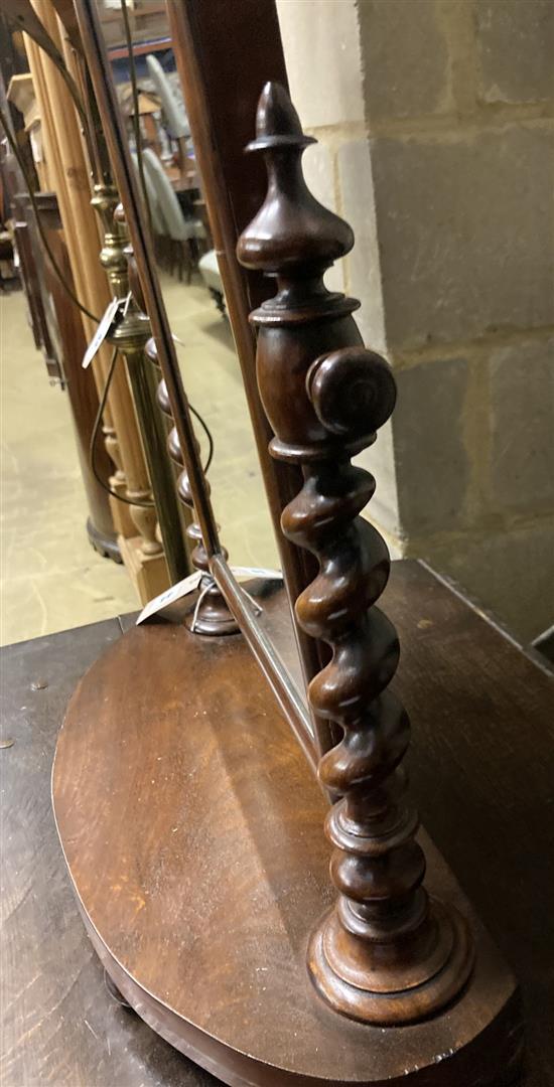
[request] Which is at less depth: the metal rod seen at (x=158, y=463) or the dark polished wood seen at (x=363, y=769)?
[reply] the dark polished wood
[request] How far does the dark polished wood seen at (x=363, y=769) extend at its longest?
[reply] 0.506 meters
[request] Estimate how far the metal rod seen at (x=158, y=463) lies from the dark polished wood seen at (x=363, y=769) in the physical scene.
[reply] 0.628 meters
